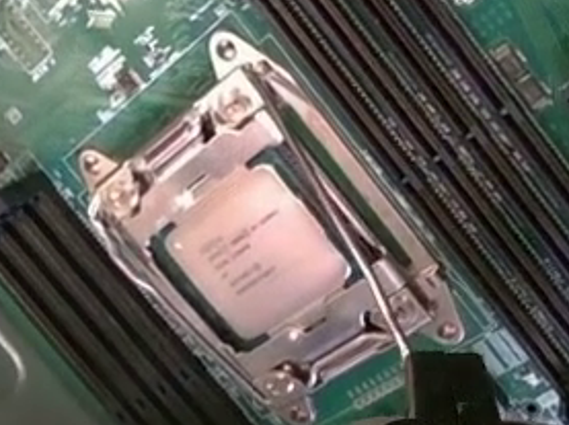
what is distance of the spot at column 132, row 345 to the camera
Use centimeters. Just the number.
25.8

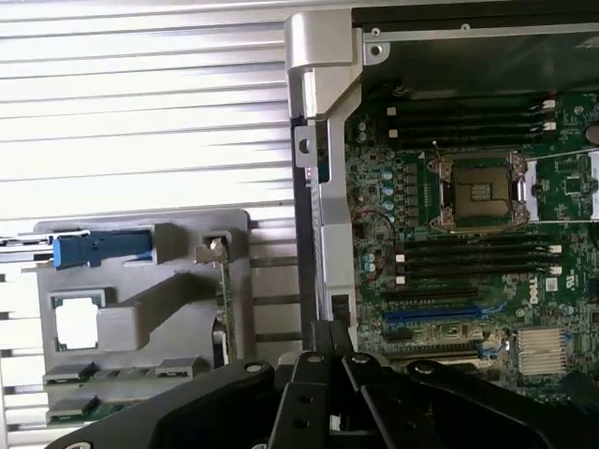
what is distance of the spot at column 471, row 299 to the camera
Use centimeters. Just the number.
36.6

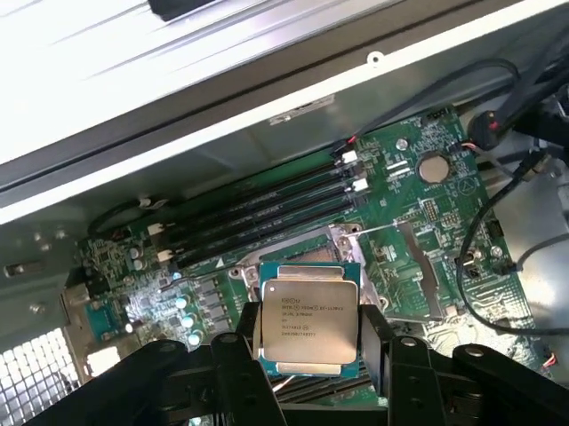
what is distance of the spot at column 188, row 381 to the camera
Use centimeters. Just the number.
9.5

